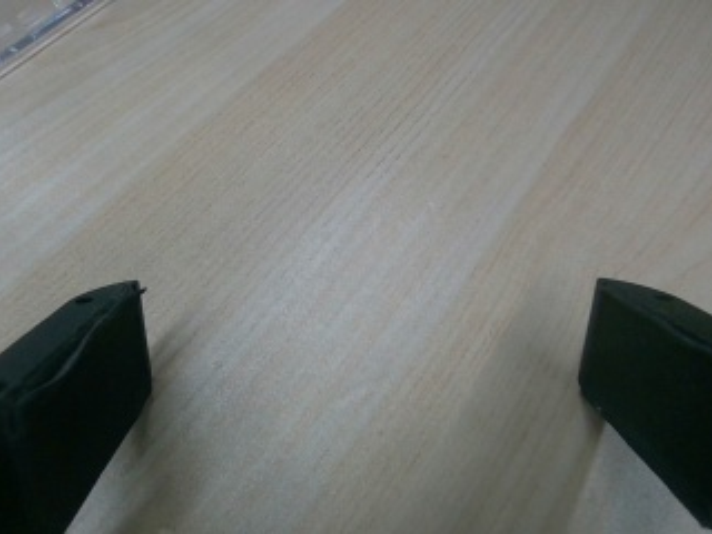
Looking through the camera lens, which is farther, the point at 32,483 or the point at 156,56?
the point at 156,56

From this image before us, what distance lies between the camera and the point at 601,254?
0.417 ft

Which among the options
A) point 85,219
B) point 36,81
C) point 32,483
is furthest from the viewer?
point 36,81

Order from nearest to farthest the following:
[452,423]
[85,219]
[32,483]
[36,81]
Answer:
[32,483]
[452,423]
[85,219]
[36,81]

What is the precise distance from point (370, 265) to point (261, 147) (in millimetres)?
50

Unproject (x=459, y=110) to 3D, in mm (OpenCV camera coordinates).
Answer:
(32, -48, 151)

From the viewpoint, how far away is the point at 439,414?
0.347 ft

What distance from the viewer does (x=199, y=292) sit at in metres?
0.117

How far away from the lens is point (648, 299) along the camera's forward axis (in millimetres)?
81

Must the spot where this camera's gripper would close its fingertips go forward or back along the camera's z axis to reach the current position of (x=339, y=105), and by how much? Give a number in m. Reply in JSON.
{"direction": "forward", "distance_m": 0.035}

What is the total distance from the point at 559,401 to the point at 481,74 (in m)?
0.105

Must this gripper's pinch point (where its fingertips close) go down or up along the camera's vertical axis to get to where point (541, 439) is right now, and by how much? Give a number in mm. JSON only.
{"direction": "down", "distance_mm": 29}

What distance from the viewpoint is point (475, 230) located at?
0.129 meters

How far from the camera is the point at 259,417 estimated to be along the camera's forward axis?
0.340 feet

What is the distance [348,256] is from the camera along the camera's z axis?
0.406 ft

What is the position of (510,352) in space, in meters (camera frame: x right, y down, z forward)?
(0.035, 0.020, 0.113)

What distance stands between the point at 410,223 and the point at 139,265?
71mm

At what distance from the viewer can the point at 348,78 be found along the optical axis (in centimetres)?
15.5

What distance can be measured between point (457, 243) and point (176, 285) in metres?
0.072

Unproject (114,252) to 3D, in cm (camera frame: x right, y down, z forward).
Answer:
(-6.3, -0.4, 12.1)

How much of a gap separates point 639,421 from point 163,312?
99 mm

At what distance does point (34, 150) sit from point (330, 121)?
88mm

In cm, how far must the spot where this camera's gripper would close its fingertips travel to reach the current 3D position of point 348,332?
0.9

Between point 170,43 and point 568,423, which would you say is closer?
point 568,423

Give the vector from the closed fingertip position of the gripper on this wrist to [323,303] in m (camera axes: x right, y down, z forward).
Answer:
(-0.011, 0.001, 0.003)

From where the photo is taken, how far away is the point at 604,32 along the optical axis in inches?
6.75

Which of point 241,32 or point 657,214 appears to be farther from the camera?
point 241,32
